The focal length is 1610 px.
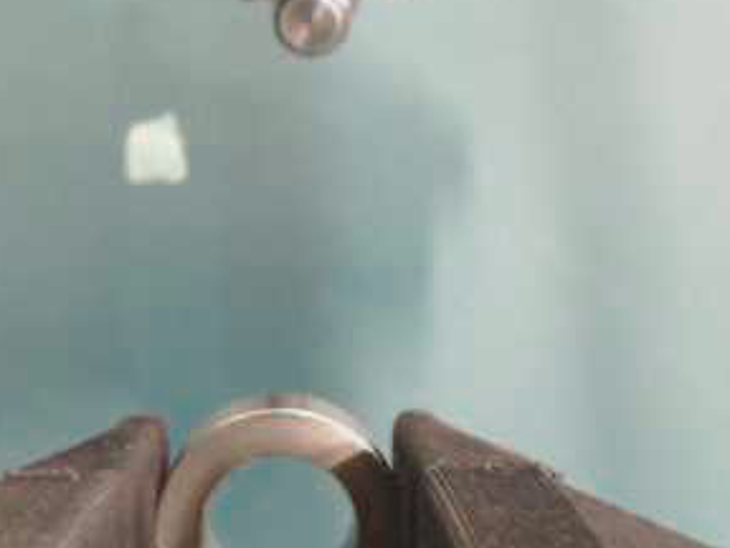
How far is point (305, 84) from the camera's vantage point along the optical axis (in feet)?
1.08

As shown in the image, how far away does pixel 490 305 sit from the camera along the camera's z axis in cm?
30.5

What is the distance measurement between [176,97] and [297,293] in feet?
0.17

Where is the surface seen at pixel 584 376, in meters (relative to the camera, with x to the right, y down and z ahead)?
(0.041, 0.019, 0.299)

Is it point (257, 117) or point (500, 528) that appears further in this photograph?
point (257, 117)

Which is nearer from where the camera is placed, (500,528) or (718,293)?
(500,528)

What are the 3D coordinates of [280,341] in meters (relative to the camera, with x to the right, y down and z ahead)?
(-0.016, 0.012, 0.297)

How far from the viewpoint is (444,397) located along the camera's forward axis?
0.29 meters

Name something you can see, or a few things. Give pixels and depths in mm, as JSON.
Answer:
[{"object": "washer", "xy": [280, 521], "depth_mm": 285}]

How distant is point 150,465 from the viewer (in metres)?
0.15

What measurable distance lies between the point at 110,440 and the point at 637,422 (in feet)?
0.53

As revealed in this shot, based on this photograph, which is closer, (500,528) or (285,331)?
(500,528)

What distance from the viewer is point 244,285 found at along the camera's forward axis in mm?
304

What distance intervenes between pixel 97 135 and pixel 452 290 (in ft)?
0.25

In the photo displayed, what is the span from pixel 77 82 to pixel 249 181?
1.66 inches

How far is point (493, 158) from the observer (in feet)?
1.05

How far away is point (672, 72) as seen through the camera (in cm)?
33.3

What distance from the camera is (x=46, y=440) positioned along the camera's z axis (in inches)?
11.37
